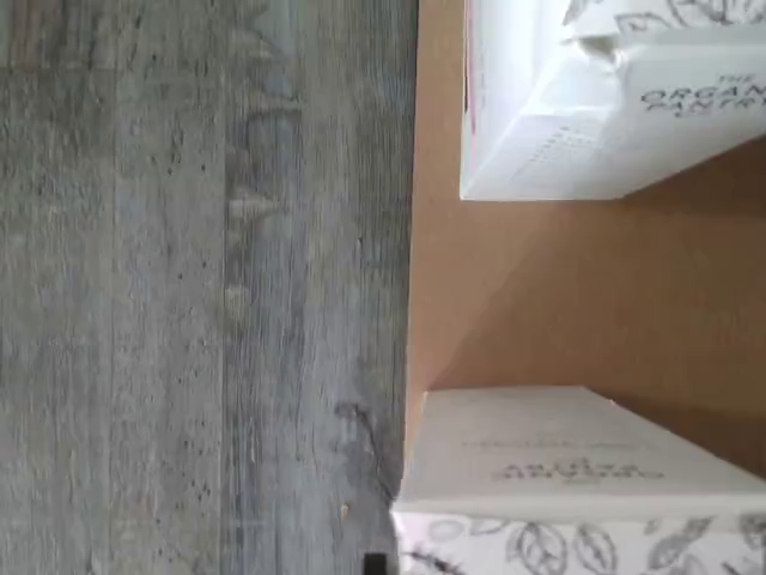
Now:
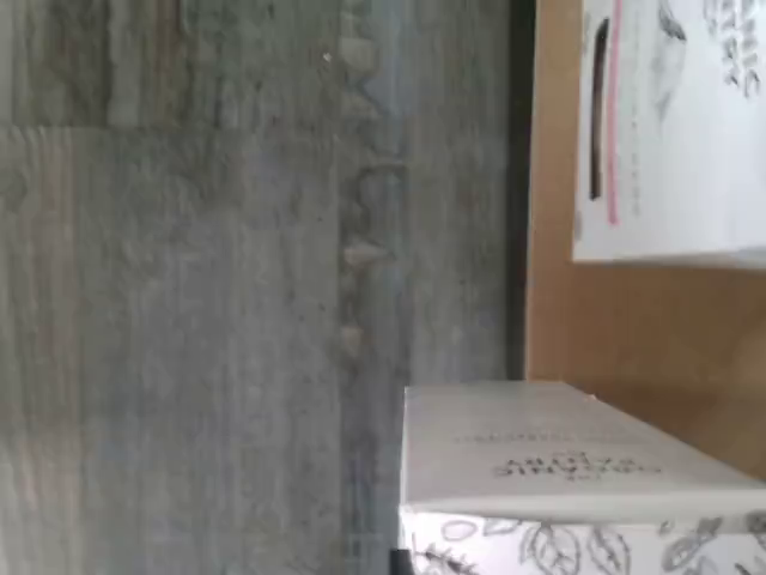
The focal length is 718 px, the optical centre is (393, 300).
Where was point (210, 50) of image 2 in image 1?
out of view
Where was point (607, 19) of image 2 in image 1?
out of view
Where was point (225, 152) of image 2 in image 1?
[100, 93]
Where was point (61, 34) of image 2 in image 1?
out of view
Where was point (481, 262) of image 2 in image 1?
[382, 217]
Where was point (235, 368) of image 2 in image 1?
[105, 331]
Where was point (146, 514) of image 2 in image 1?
[4, 493]
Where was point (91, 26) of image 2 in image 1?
out of view
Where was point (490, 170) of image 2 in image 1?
[392, 116]
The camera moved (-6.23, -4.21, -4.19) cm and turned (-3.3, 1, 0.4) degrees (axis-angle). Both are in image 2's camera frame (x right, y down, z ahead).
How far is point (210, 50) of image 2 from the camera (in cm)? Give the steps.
Same point in image 1: out of view, so can't triangulate
Depth ~ 39.6 cm
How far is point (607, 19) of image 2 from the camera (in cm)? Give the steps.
Same point in image 1: out of view, so can't triangulate
Depth ~ 28.5 cm
